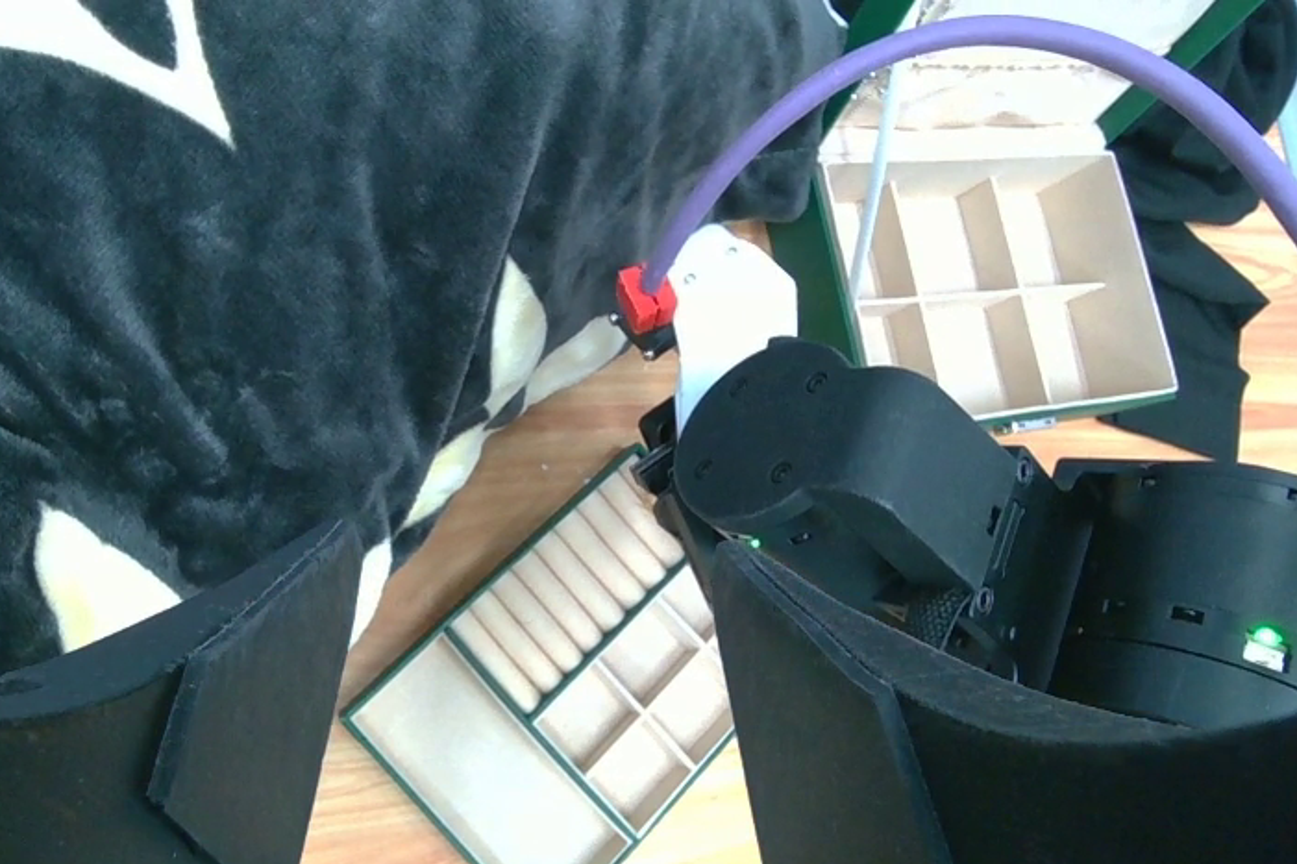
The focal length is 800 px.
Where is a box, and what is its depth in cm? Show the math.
Position in the image: (543, 722)
Endpoints: (484, 583), (680, 793)
Size in the image = √((680 − 484)² + (793 − 583)²) = 287 px
Actual size ≈ 15.5 cm
Depth = focal length × actual size / size in the image = 800 × 15.5 / 287 = 43.2 cm
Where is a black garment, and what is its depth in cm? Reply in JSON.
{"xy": [1185, 184], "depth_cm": 57.7}
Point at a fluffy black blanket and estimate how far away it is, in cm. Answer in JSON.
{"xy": [187, 250], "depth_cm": 24.1}
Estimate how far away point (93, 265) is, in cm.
23.0
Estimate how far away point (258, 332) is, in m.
0.250
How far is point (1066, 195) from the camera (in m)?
0.551
